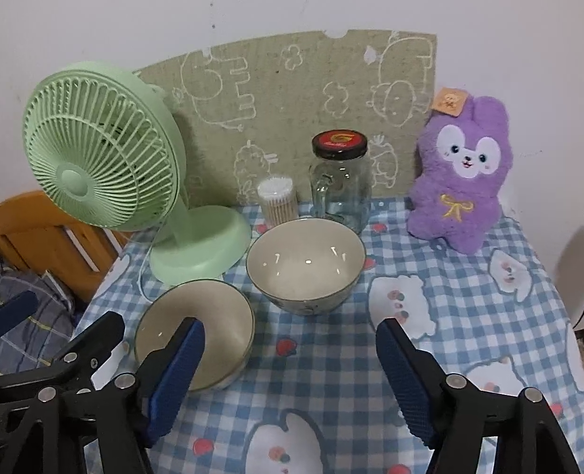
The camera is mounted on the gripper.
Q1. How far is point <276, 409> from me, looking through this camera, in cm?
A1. Looks like 24.6 centimeters.

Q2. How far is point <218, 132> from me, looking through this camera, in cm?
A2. Looks like 42.6 centimeters.

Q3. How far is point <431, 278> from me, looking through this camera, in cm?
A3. Looks like 33.5 centimeters.

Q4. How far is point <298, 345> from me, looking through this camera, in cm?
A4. Looks like 30.0 centimeters.

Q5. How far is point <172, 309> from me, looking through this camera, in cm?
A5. Looks like 28.8 centimeters.

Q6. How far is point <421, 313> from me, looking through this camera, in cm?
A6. Looks like 30.4 centimeters.

